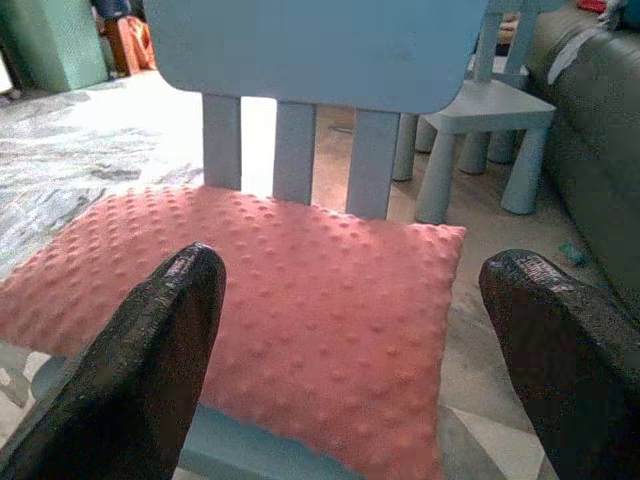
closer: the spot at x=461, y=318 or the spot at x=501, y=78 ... the spot at x=461, y=318
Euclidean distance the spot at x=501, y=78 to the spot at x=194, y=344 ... 140.0 cm
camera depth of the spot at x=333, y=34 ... 40.4 cm
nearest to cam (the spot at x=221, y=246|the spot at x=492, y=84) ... the spot at x=221, y=246
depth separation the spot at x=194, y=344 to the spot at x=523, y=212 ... 103.7 cm
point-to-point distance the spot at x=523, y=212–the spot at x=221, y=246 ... 99.8 cm
